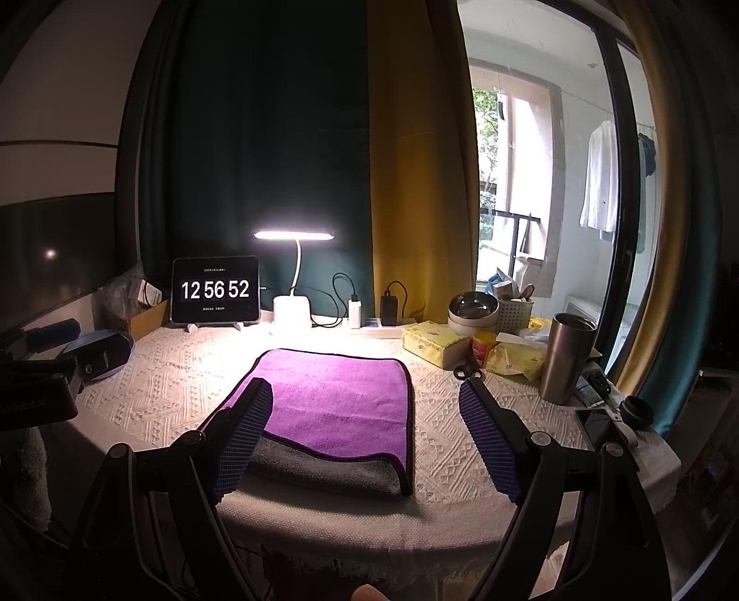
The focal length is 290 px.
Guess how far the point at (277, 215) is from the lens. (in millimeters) 675 millimeters
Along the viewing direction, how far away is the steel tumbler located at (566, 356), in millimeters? 378 millimeters
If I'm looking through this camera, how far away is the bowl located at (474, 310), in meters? 0.630 meters
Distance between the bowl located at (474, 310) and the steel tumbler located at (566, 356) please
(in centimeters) 27.3 centimeters
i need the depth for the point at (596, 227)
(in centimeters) 137.8 centimeters
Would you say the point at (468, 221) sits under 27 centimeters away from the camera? No
